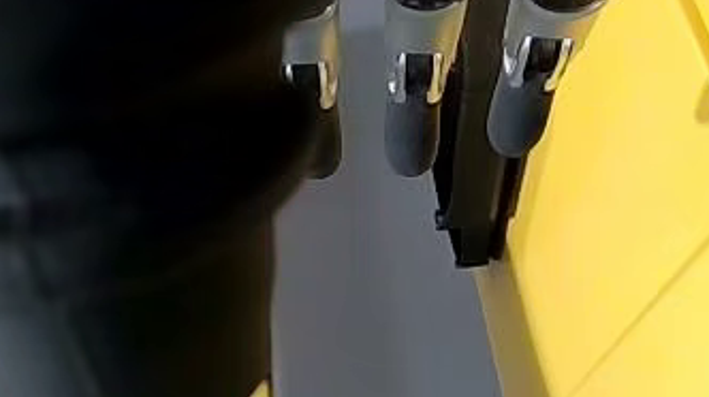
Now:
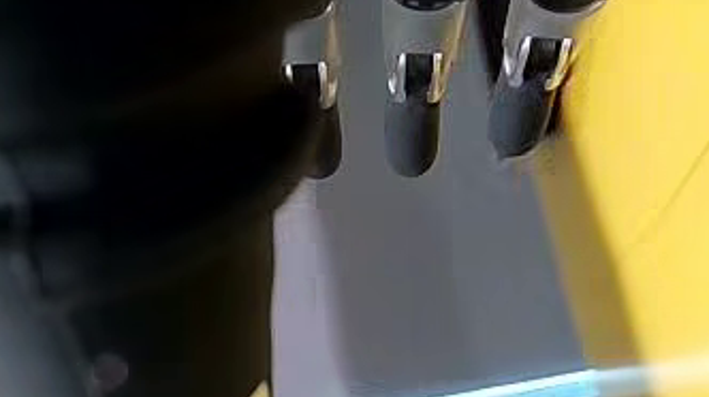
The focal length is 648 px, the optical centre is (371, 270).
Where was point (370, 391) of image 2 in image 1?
out of view
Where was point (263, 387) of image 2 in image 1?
on the gripper
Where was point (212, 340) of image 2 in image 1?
on the gripper
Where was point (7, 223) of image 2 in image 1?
on the gripper
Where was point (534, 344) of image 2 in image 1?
out of view
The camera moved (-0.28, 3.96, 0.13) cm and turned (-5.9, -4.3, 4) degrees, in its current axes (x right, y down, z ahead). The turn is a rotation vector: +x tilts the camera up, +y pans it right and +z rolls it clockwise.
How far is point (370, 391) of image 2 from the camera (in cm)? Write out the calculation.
Match in image 1: out of view, so can't triangulate
Depth ≈ 94.6 cm
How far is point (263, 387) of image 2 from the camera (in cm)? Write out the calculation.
Match in image 1: it moves with the camera, so can't triangulate
Depth ≈ 8.2 cm
